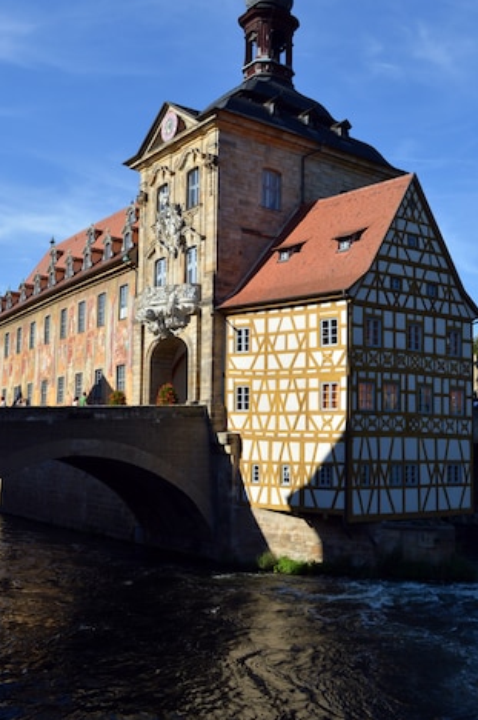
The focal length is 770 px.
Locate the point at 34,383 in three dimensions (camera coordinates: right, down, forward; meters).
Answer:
(-11.56, 1.34, 43.20)

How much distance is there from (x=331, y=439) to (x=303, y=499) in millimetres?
2031

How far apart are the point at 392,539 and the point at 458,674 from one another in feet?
26.2

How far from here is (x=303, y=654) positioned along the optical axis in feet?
51.6

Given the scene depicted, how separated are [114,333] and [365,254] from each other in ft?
47.3

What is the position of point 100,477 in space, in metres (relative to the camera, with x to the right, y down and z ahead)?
(-4.82, 4.09, 26.63)

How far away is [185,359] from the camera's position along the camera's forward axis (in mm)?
31032

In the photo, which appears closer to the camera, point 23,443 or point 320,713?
point 320,713

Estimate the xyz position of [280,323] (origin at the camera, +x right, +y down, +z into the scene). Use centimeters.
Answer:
(130, -113, 2396)

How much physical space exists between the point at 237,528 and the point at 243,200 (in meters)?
11.4

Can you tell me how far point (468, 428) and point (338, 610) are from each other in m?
9.50

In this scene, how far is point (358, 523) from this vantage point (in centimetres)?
2247

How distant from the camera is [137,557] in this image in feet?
86.8

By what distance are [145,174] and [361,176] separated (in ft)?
28.7

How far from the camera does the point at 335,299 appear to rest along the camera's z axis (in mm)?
22235

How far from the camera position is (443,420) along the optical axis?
974 inches

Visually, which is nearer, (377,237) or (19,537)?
(377,237)

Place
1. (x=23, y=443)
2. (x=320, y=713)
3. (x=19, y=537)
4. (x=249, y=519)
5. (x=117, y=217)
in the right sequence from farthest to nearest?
(x=117, y=217) → (x=19, y=537) → (x=249, y=519) → (x=23, y=443) → (x=320, y=713)

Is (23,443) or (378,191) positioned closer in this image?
(23,443)

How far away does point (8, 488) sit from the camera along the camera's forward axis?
3943 cm

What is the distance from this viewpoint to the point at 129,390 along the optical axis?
32003mm

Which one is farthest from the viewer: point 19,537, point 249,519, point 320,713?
point 19,537

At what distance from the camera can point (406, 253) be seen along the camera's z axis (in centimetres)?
2392
